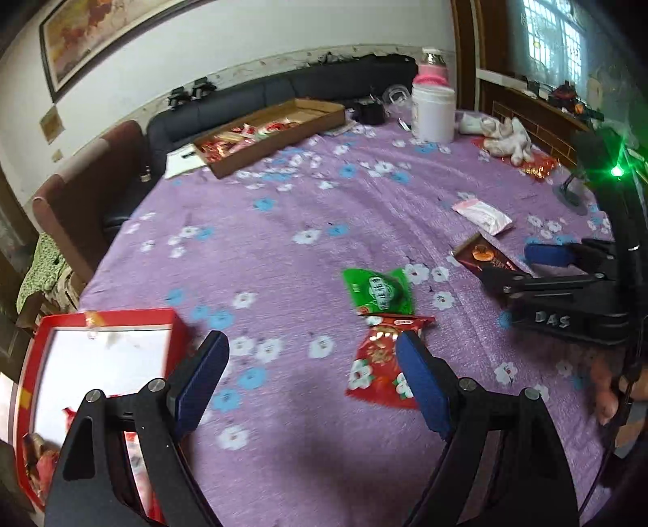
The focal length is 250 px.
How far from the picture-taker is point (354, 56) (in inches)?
45.73

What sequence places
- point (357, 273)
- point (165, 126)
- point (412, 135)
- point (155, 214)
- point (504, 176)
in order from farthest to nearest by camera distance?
point (165, 126), point (412, 135), point (155, 214), point (504, 176), point (357, 273)

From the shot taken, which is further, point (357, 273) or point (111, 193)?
point (111, 193)

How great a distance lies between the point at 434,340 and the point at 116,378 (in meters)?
0.279

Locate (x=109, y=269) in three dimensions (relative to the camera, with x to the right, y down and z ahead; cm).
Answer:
(-29.1, 0.6, 27.3)

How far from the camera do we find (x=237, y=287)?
8.92 inches

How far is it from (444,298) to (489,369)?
7.1cm

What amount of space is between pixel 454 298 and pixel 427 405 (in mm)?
135

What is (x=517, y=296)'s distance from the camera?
0.105 metres

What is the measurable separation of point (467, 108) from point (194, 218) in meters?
1.784

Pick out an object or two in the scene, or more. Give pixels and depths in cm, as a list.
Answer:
- green packet (379,290): 17.3 cm
- red flowered packet (381,365): 14.8 cm
- red box (101,320): 18.9 cm

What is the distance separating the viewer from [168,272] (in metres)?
0.257

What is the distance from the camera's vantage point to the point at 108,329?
19.7 cm

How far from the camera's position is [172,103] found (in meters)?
1.145

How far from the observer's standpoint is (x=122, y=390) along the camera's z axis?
0.156 m

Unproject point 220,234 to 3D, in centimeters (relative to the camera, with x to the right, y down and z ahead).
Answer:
(-11.0, -3.7, 28.6)

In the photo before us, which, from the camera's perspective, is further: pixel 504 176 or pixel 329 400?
pixel 504 176

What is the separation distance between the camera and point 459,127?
15.72 inches
